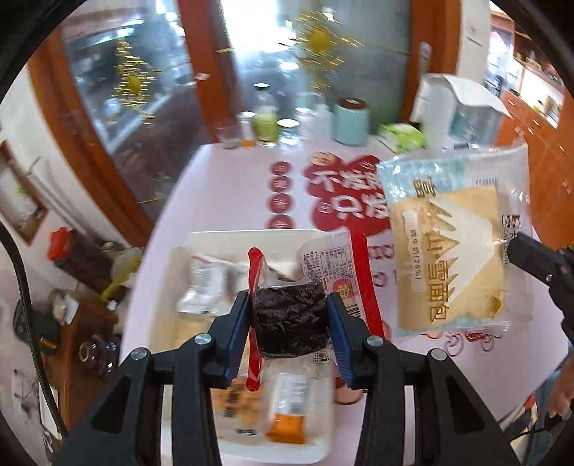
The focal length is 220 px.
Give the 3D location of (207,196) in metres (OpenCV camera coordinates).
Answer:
(-0.196, -0.115, 0.519)

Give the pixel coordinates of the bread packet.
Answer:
[452, 247]

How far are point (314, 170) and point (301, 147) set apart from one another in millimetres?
126

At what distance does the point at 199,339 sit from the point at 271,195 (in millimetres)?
449

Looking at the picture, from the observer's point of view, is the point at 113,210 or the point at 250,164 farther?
the point at 113,210

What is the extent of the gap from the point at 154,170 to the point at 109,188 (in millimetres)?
307

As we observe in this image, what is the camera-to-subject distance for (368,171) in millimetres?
530

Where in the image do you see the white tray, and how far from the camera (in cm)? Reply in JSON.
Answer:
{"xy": [215, 238], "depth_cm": 34.6}

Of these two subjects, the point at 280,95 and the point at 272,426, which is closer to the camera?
the point at 272,426

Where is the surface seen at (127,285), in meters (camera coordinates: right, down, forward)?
(-0.949, 0.252, 1.058)

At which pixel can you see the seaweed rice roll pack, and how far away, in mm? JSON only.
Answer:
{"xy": [291, 319], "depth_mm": 105}

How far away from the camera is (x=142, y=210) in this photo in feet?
3.317

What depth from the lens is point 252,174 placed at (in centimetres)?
55.4

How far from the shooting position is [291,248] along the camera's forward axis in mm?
354

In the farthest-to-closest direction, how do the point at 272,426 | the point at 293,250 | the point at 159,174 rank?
the point at 159,174 → the point at 293,250 → the point at 272,426

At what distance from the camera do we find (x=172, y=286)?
30.6cm

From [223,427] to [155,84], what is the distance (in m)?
0.923

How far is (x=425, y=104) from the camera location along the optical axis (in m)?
0.489

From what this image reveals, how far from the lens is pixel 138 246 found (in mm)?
1169

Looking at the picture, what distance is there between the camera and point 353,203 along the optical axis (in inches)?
18.25
